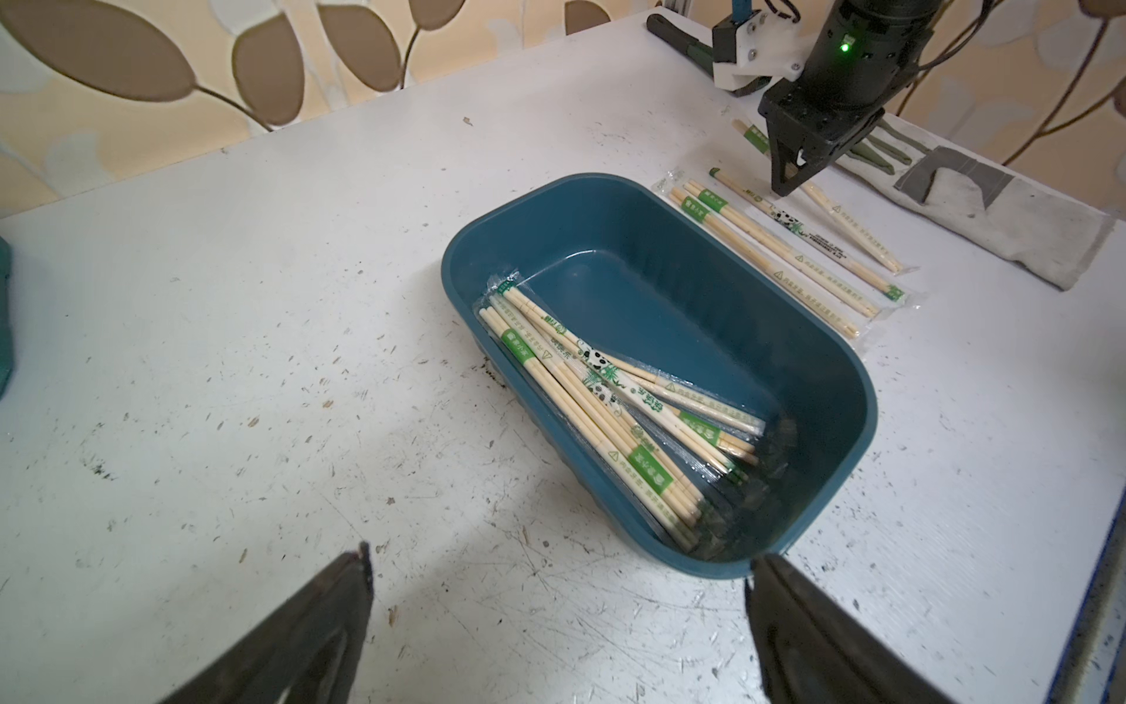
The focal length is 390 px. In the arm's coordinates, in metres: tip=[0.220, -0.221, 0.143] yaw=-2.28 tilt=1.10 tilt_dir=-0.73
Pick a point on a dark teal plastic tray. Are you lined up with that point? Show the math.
Dark teal plastic tray: at (604, 247)
Going straight down, the gripper lands at: (551, 617)
Gap right in the picture ≈ 0.041 m
Gap up in the picture ≈ 0.249 m
Picture right, in the arm's axes = (cos(yaw), sin(yaw)) = (cos(-2.28), sin(-2.28)) = (-0.651, -0.759)
Picture up, in the arm's axes = (-sin(yaw), cos(yaw)) = (0.759, -0.651)
Move = gap right · picture right + gap up · picture up = 0.041 · (-0.651, -0.759) + 0.249 · (0.759, -0.651) = (0.162, -0.193) m
Target = tip + move = (0.220, -0.221) + (0.162, -0.193) = (0.382, -0.414) m
Length of the move = √(0.162² + (-0.193)²) = 0.252 m
Lined up (within 0.02 m)? 0.252 ≥ 0.02, so no
